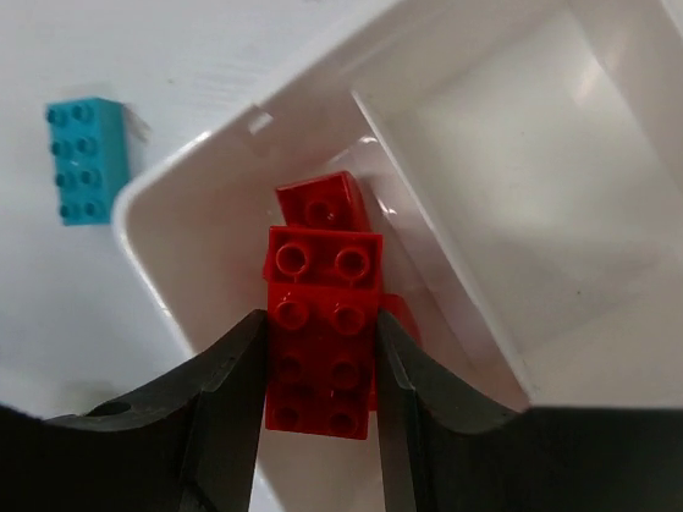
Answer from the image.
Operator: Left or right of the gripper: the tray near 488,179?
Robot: Right.
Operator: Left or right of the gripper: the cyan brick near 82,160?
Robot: Left.
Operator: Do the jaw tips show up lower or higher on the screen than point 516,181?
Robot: Lower.
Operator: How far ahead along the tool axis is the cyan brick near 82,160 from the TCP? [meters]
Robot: 0.113 m.
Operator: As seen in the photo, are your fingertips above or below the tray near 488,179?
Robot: Below.
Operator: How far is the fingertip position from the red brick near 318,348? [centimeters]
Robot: 1.4 cm.
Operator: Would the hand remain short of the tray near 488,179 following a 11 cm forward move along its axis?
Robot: No.
